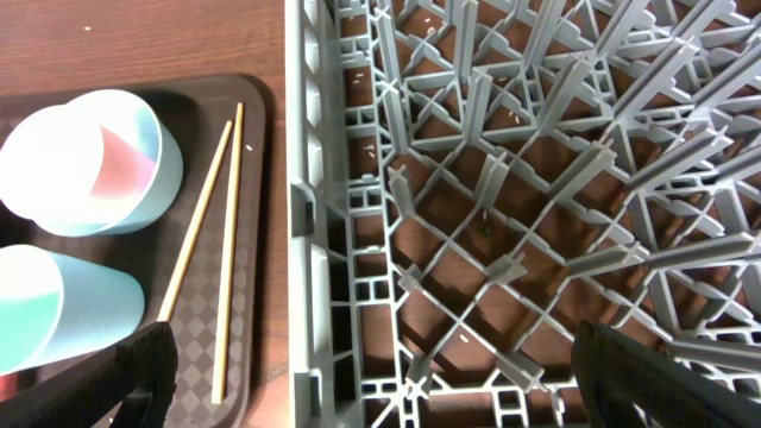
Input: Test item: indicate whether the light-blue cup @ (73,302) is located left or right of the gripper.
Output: left
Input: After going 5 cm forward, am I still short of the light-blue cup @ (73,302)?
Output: yes
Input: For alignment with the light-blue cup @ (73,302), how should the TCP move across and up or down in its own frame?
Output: left 18.8 cm / down 7.7 cm
